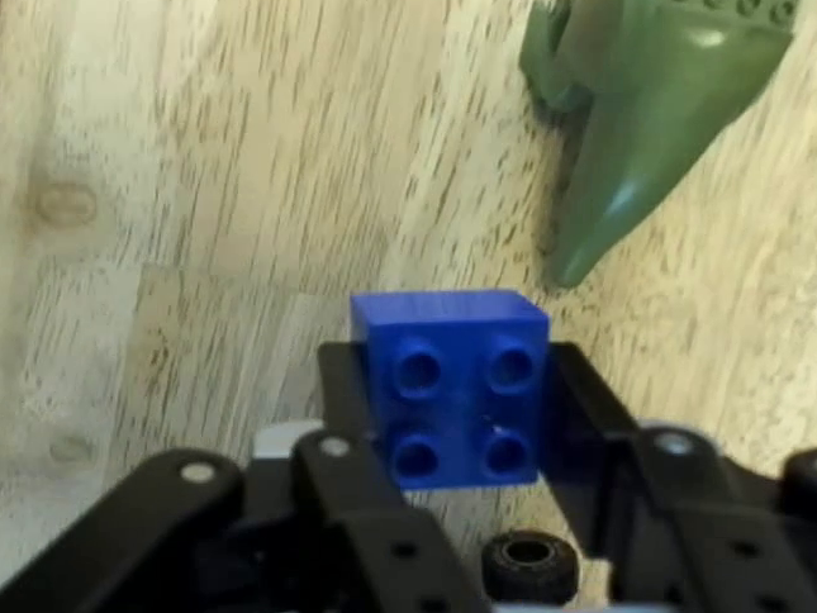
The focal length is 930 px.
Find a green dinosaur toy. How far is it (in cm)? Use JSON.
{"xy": [671, 96], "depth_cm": 20.6}
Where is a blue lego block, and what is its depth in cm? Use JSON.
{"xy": [456, 388], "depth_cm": 16.0}
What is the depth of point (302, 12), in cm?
23.9
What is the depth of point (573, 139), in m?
0.257
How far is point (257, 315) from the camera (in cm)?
25.9
